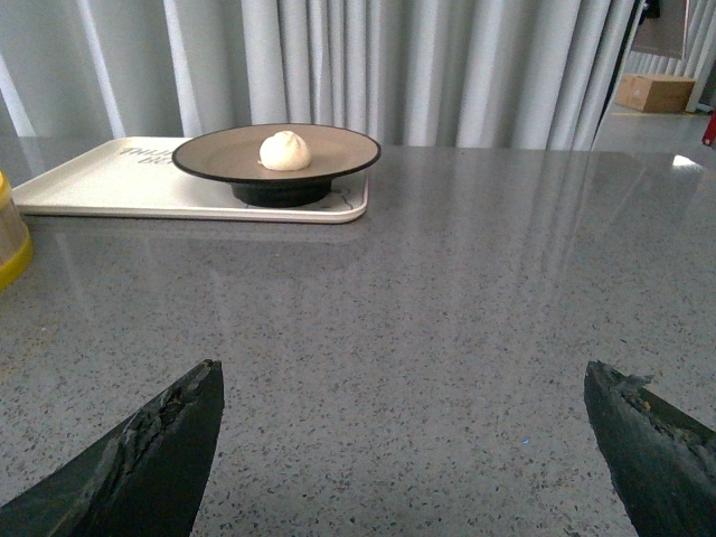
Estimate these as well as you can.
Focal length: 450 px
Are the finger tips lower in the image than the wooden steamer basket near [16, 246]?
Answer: yes
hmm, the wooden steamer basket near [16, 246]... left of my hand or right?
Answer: left
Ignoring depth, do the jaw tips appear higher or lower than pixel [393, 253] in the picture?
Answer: lower
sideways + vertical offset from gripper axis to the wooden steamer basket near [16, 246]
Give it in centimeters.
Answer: left: 27.9 centimeters; down: 8.6 centimeters
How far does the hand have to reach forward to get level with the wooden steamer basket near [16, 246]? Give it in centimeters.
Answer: about 23.6 centimeters
